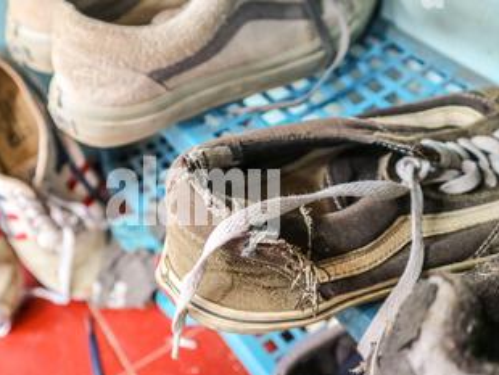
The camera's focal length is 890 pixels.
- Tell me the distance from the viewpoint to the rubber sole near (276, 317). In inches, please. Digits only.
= 21.4
